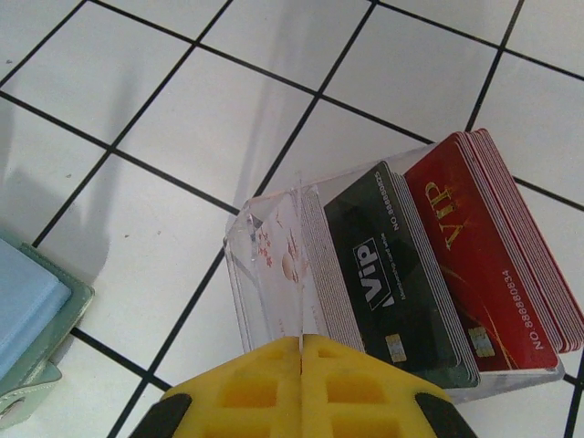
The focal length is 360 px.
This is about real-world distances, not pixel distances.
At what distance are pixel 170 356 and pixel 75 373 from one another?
1.94 inches

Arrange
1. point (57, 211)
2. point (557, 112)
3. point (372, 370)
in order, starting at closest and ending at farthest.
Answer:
point (372, 370) < point (57, 211) < point (557, 112)

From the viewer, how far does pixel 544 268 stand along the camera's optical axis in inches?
4.82

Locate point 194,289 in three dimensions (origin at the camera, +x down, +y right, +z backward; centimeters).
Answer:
(3.7, -5.4, -20.1)

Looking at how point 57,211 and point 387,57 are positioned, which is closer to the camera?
point 57,211

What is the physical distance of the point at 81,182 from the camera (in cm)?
22.3

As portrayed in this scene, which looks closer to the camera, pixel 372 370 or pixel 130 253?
pixel 372 370

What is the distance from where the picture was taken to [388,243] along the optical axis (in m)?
0.152

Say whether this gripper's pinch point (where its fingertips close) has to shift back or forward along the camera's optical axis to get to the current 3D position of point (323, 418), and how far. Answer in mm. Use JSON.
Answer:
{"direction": "back", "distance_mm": 36}

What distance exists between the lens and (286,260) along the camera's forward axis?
0.172 m

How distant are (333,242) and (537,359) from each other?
0.291ft

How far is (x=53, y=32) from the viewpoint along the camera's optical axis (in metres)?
0.265

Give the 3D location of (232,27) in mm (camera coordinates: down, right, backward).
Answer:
(-145, -44, -266)

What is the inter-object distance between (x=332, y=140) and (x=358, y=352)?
0.175 metres

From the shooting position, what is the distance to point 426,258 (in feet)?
0.463

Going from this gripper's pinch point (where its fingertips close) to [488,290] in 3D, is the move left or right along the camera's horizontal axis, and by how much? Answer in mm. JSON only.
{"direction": "right", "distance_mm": 70}

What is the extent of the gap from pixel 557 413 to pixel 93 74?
0.347 m

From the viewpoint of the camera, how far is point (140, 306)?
19.7cm

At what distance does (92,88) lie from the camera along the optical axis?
0.812 feet

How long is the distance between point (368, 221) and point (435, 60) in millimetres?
167

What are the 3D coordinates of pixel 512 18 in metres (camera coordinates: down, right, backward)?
(-0.155, 0.167, -0.271)

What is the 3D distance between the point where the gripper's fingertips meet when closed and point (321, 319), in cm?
5.4

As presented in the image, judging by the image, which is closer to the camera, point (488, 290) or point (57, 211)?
point (488, 290)

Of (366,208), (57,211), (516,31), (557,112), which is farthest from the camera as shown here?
(516,31)

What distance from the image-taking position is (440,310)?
0.443 feet

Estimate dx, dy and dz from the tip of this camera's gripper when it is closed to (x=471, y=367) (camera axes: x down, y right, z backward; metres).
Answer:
(0.017, 0.062, -0.034)

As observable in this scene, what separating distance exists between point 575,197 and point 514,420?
138 millimetres
